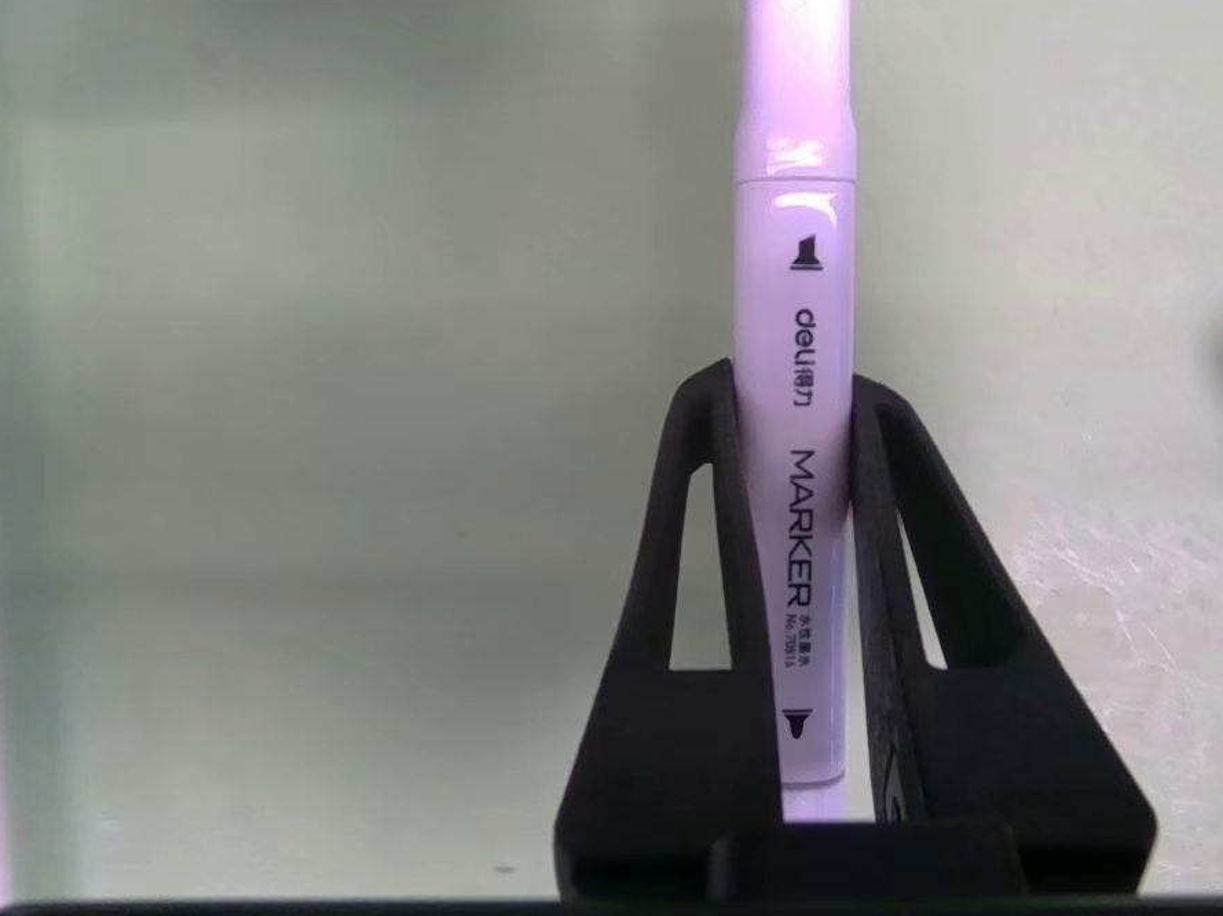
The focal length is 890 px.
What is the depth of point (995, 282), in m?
0.152
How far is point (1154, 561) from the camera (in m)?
0.154
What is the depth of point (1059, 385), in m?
0.153
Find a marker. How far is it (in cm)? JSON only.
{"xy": [794, 127], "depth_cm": 13.4}
